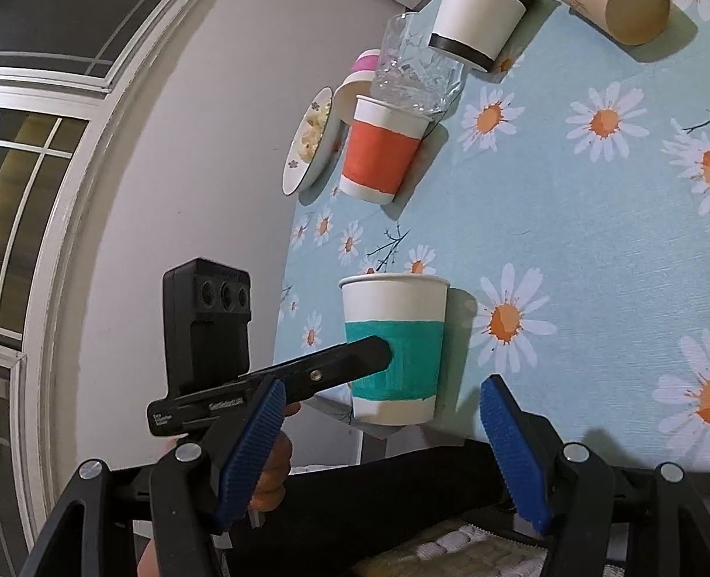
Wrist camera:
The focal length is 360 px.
Prompt: Give the 3D distance separating the plate at (312, 145) and pixel (254, 279). (in cm) No need to be exact.
Response: 42

Prompt: Could you figure out which of the plate at (312, 145) and pixel (110, 208) is farther away?
Response: pixel (110, 208)

Prompt: Report the depth value at pixel (281, 196). (in cm) No need to be exact.
Response: 93

Prompt: distance from camera to pixel (173, 458), in cm? No need to be exact.
Response: 7

Prompt: distance camera pixel (145, 215)
(in cm) No need to be exact.
Response: 74

Prompt: Work out how far pixel (478, 183) is from the camera's viewpoint. (in cm) No need to be exact.
Response: 24

Prompt: Give me the range from the camera to pixel (254, 279). (in cm) No need to be exact.
Response: 86

Prompt: Has pixel (269, 351) got more than 50cm of space between it and the camera?
Response: Yes

